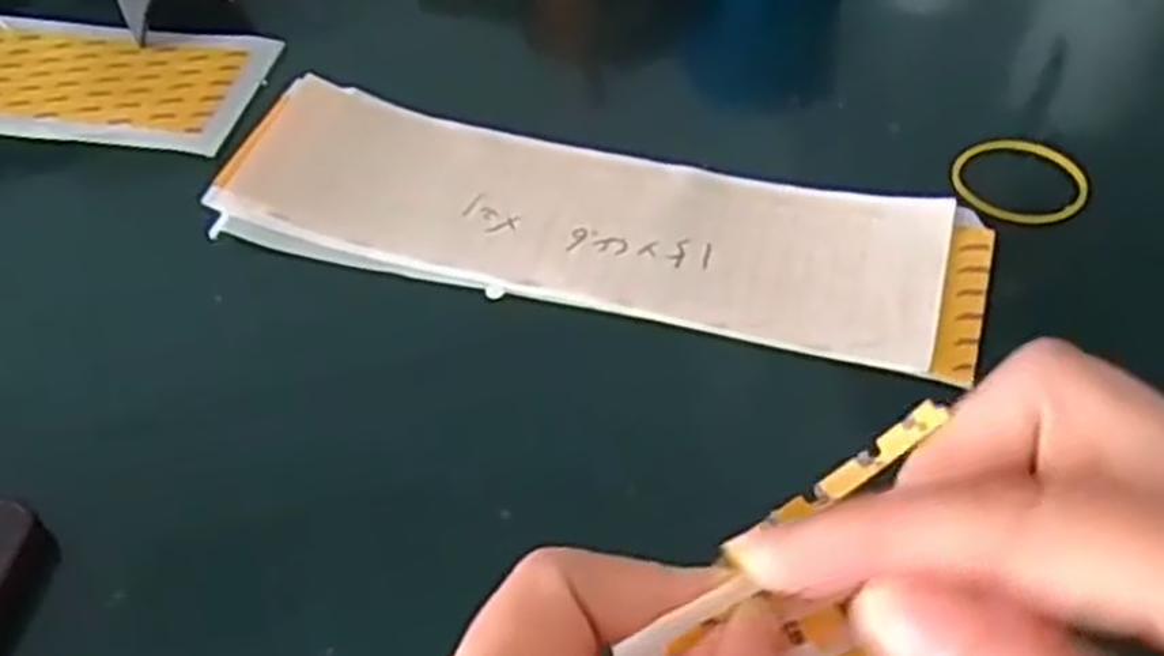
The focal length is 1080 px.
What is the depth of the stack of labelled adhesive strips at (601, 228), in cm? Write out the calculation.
Edges: (231, 154), (986, 297)
Actual span ≈ 29.7 cm
Span in pixels = √((986 - 231)² + (297 - 154)²) = 768 px
Distance = focal length · actual span / span in pixels = 1080 · 29.7 / 768 = 41.8 cm
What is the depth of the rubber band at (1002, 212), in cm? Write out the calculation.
Edges: (950, 166), (1091, 195)
Actual span ≈ 5.7 cm
Span in pixels = √((1091 - 950)² + (195 - 166)²) = 144 px
Distance = focal length · actual span / span in pixels = 1080 · 5.7 / 144 = 42.8 cm
